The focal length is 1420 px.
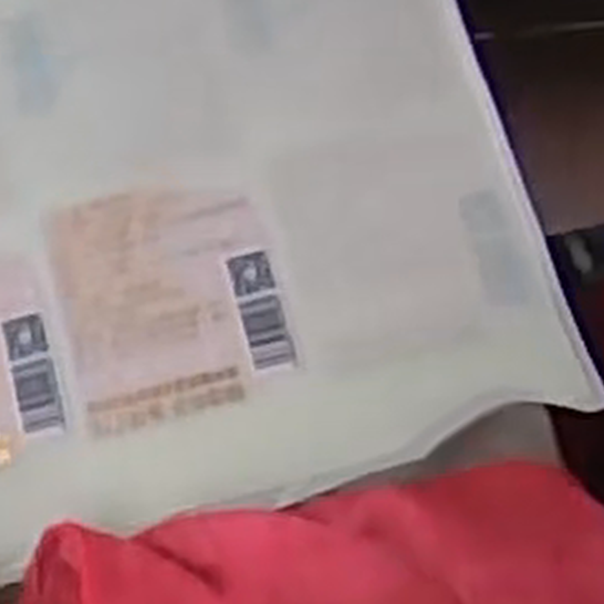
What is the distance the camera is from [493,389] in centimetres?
43.3

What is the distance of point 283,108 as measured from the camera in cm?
46.3

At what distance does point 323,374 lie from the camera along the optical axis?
0.439 m

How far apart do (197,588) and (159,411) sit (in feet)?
0.213

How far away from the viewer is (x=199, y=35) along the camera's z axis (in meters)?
0.467

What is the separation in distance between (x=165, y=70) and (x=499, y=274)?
127 millimetres

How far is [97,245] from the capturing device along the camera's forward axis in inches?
17.71

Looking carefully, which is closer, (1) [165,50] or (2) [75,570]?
(2) [75,570]

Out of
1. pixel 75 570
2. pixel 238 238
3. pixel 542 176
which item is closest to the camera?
pixel 75 570

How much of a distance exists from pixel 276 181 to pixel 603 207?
742 millimetres

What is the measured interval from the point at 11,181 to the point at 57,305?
0.148 feet

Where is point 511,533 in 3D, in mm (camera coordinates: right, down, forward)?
(55, 61, 391)

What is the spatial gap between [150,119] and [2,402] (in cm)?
10.4

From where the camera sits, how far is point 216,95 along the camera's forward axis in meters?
0.463

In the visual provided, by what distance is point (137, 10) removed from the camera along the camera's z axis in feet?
1.542

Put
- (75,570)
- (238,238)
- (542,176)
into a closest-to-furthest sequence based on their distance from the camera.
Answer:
(75,570) < (238,238) < (542,176)

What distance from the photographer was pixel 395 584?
0.380 metres

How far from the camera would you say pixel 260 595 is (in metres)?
0.381

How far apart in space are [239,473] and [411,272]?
3.27 inches

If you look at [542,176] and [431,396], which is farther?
[542,176]

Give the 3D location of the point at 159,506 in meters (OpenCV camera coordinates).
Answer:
(-0.042, 0.060, 0.421)

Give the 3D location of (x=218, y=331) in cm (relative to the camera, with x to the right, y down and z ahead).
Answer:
(-2.6, 0.9, 44.3)

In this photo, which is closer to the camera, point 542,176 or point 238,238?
point 238,238
